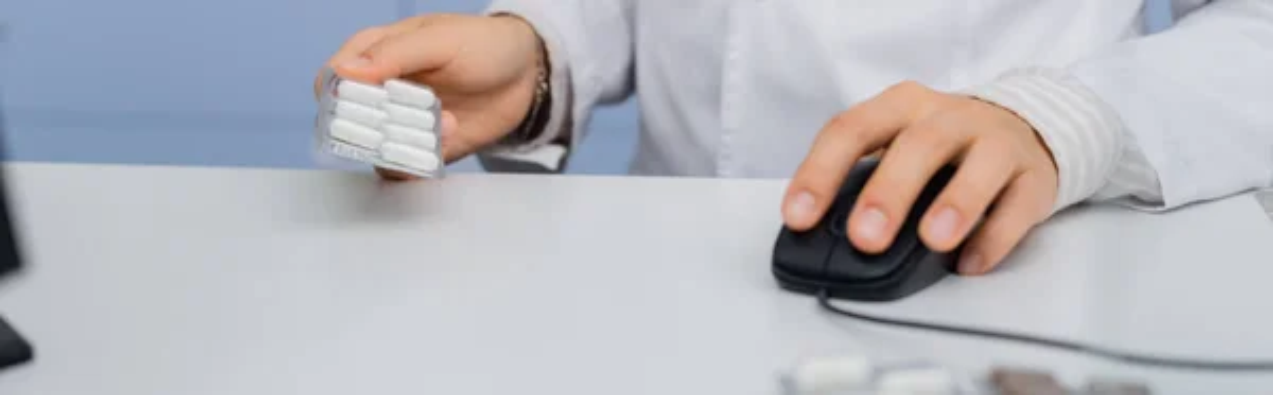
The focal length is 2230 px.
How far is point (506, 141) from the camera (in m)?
1.20
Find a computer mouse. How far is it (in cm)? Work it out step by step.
Position in the image: (856, 266)
Opposite edges: (773, 266), (957, 249)
Span in pixels = √((957 − 773)² + (266 − 249)²) = 185 px
Real span ≈ 7.5 cm
Distance from the camera = focal length × real span ÷ span in pixels = 2230 × 7.5 ÷ 185 = 90.4 cm
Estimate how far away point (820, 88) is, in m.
1.24
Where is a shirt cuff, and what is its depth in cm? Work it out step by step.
Position in the image: (1066, 128)
Opposite edges: (1013, 71), (1140, 183)
Span in pixels = √((1140 − 1013)² + (183 − 71)²) = 169 px
Real span ≈ 7.5 cm
Distance from the camera = focal length × real span ÷ span in pixels = 2230 × 7.5 ÷ 169 = 99.0 cm
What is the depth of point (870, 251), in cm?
89.8
